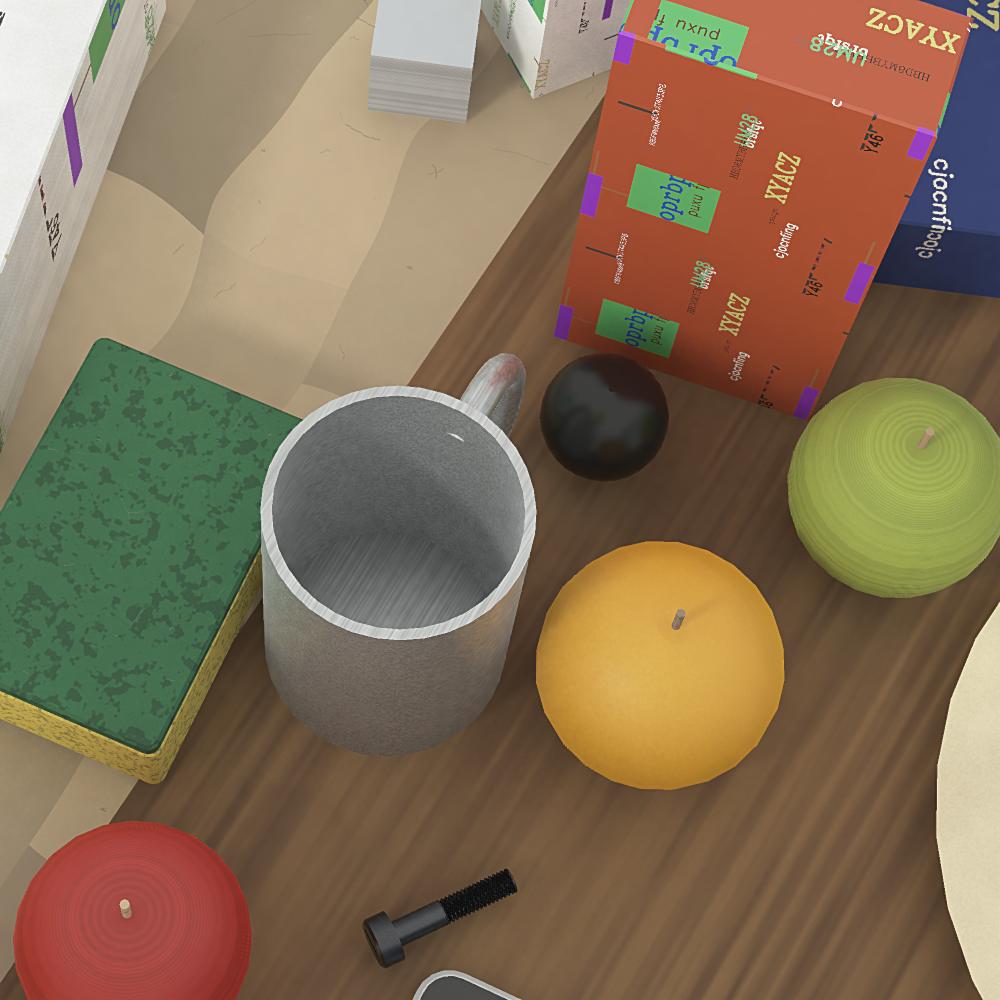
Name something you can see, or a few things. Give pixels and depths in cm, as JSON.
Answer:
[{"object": "block", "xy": [423, 58], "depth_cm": 79.9}, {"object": "ball", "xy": [604, 417], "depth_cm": 74.8}]

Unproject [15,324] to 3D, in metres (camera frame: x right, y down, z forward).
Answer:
(-0.145, -0.053, 0.744)

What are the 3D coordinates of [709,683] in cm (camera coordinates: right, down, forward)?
(5.8, 5.1, 69.0)

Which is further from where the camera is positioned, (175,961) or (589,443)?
(589,443)

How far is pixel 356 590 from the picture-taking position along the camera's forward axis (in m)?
0.76

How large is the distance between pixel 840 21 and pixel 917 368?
7.28 inches

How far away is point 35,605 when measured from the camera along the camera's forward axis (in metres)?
0.71

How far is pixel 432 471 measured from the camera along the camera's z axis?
0.72 m

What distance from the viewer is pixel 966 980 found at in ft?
2.38

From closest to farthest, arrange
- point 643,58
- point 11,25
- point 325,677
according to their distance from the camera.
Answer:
point 643,58 < point 325,677 < point 11,25

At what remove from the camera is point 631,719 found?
0.69m

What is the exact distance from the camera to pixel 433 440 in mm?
697

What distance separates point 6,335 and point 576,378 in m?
0.17

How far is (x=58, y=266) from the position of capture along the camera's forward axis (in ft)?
2.56

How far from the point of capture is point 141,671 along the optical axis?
706 mm

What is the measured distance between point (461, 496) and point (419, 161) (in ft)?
0.49

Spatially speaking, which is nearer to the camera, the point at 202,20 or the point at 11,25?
the point at 11,25

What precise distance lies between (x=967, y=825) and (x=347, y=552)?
0.666 feet
